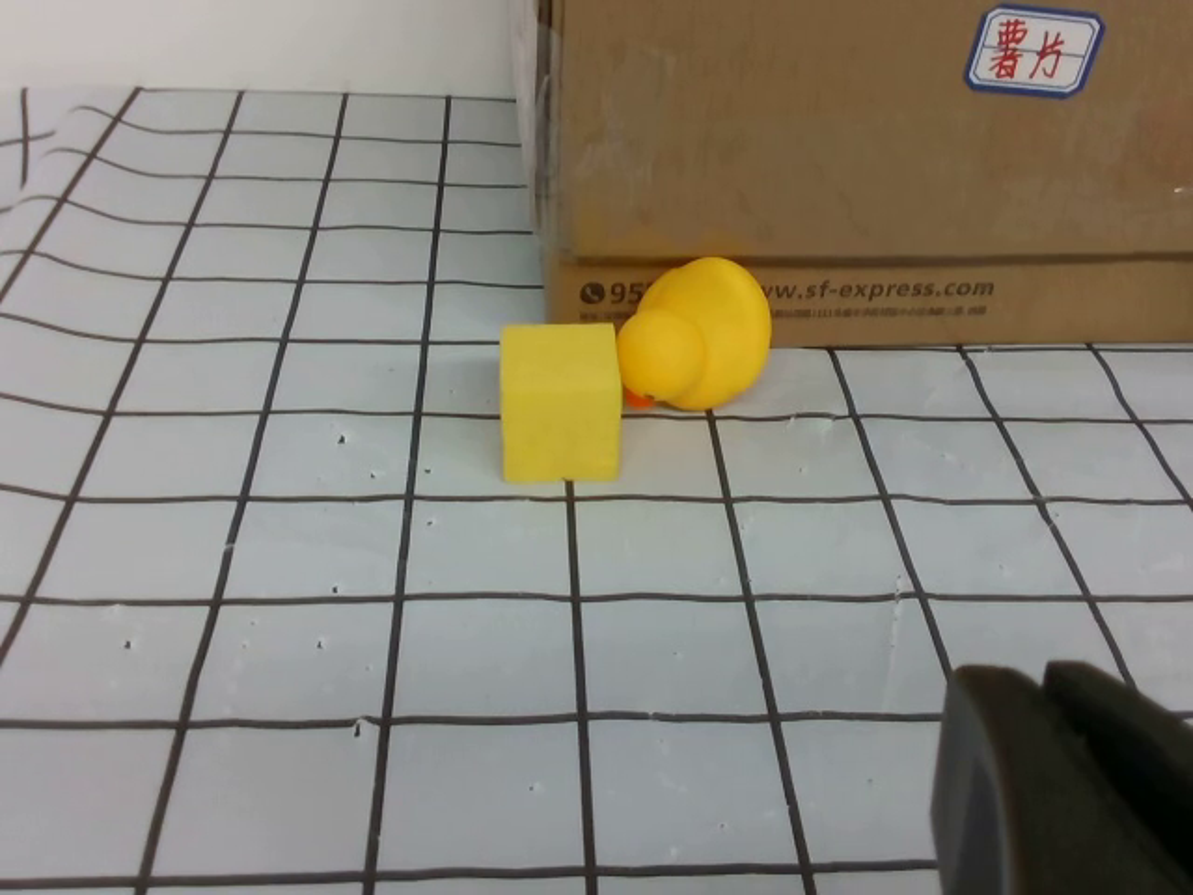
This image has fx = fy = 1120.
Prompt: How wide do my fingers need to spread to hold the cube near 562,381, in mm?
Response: 36

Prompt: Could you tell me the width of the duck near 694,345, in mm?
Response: 51

